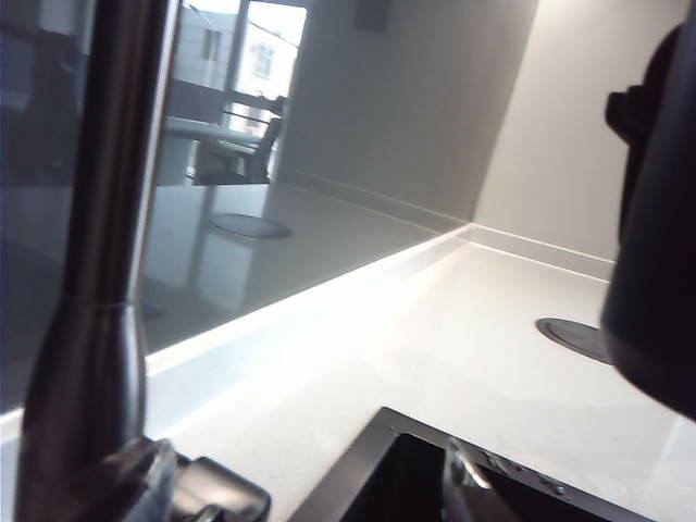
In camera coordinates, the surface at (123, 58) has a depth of 149 mm.
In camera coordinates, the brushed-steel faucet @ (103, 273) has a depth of 161 mm.
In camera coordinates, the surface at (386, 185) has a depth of 666 mm.
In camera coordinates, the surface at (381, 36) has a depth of 515 mm.
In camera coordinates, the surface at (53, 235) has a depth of 244 mm.
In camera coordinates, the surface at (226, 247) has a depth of 381 mm.
